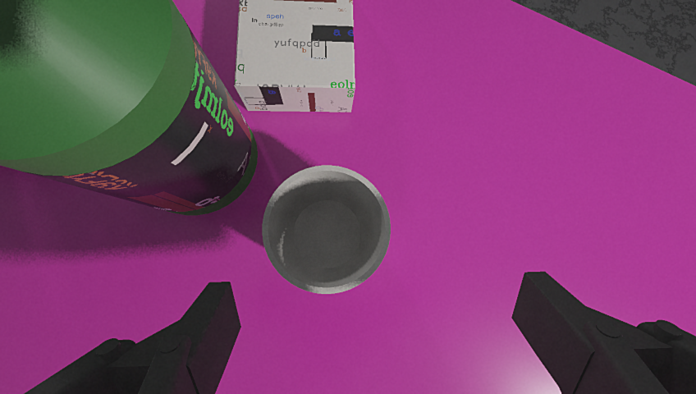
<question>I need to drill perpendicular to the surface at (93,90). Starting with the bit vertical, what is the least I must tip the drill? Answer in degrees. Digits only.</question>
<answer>53</answer>
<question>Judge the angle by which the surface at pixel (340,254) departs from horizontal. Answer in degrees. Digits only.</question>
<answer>0</answer>
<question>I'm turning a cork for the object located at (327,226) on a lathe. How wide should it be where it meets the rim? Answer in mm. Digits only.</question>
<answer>50</answer>
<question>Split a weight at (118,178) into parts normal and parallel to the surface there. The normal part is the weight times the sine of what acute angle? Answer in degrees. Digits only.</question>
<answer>0</answer>
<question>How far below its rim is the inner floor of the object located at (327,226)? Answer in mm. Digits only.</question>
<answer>39</answer>
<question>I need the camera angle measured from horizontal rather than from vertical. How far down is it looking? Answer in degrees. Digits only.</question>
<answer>78</answer>
